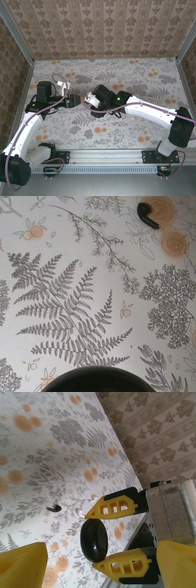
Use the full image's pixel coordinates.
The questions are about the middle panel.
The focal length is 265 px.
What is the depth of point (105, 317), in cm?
26.3
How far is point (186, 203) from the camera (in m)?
0.28
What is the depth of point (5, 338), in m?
0.26
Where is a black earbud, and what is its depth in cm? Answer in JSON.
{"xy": [145, 213], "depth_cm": 27.9}
